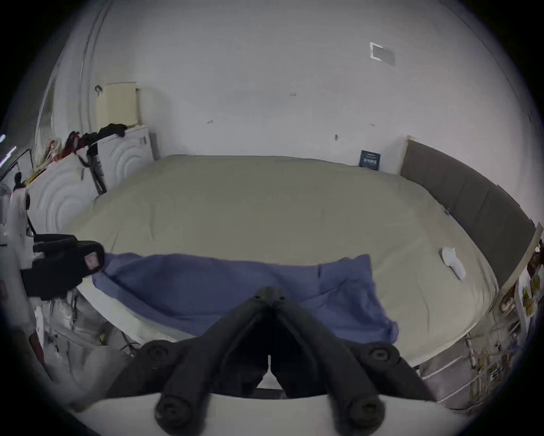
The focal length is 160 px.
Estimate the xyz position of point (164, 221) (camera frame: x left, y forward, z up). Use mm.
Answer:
(338, 436, -11)

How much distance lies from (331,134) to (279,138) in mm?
392

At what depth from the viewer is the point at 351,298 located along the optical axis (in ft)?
0.678

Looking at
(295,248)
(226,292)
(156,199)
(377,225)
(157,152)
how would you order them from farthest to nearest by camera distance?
(157,152)
(156,199)
(377,225)
(295,248)
(226,292)

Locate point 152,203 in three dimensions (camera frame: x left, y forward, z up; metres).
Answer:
(0.473, 0.524, 0.061)

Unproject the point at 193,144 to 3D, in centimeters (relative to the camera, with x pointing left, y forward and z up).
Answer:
(69.0, 120.6, 64.6)

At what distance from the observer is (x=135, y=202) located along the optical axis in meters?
0.529

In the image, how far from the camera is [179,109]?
1.025 metres

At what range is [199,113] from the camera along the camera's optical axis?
1052 mm

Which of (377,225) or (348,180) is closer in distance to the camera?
(377,225)

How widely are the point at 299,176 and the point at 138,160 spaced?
1306mm

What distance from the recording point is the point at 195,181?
0.685m

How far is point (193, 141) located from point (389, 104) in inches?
64.68

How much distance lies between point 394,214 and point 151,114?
1975 mm

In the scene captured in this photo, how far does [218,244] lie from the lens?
0.378m

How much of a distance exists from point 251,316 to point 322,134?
1.249 metres

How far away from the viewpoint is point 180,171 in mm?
816

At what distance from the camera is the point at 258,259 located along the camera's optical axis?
0.349m

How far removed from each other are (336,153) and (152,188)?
1.229 meters

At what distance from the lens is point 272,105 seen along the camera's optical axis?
98.1 cm

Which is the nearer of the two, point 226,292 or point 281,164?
point 226,292

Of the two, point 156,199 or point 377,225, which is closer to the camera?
point 377,225

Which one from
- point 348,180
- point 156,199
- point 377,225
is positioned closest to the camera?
point 377,225
